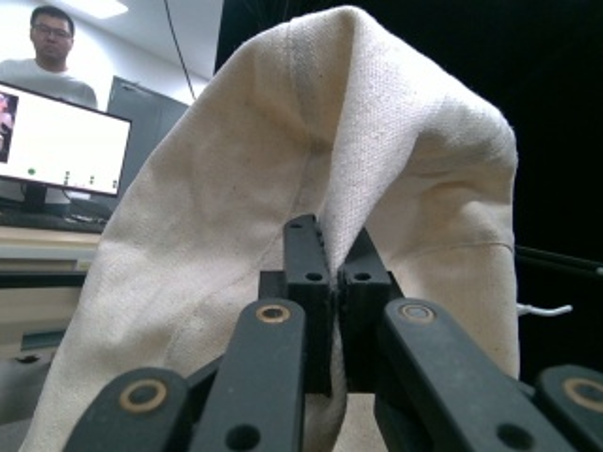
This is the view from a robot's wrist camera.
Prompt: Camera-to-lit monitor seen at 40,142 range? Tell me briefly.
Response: Roughly 158.0 cm.

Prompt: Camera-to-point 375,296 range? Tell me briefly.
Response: Roughly 8.2 cm.

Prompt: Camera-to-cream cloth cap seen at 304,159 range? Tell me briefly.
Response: Roughly 16.5 cm.

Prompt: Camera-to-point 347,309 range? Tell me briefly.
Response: Roughly 8.3 cm.

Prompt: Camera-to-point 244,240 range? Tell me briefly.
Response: Roughly 16.2 cm.

